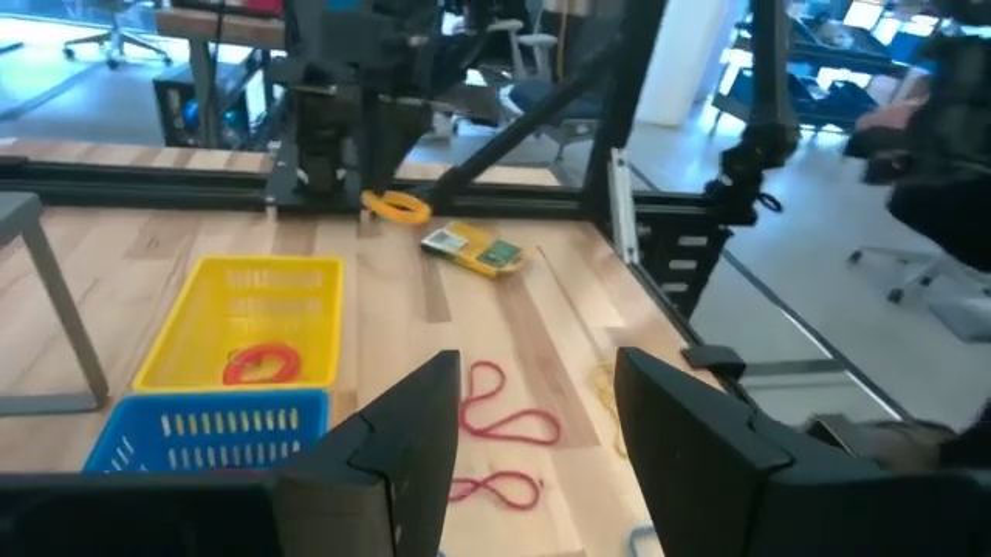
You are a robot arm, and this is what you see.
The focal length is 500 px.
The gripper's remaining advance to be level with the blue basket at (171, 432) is 14.8 cm.
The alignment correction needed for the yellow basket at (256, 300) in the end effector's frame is 21.8 cm to the left and 10.4 cm down.
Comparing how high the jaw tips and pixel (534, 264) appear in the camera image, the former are lower.
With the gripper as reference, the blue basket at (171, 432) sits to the left.
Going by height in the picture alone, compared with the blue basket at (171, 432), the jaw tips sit higher.
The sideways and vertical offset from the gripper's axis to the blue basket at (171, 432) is 20.4 cm to the left and 12.7 cm down.
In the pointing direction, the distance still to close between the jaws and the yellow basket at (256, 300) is 29.9 cm.
